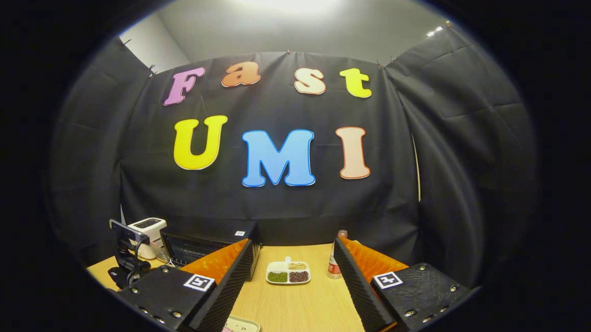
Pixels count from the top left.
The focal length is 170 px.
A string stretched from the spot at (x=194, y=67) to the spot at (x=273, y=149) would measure 90 centimetres.
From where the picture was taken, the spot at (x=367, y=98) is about 85 centimetres away.
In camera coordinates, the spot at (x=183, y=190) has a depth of 69 centimetres.
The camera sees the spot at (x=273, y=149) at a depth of 74 centimetres.
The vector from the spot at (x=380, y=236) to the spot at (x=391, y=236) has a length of 7 centimetres.
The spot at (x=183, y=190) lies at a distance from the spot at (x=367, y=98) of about 119 centimetres.
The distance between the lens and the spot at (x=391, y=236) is 71 centimetres.
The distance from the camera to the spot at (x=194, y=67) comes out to 75 centimetres.
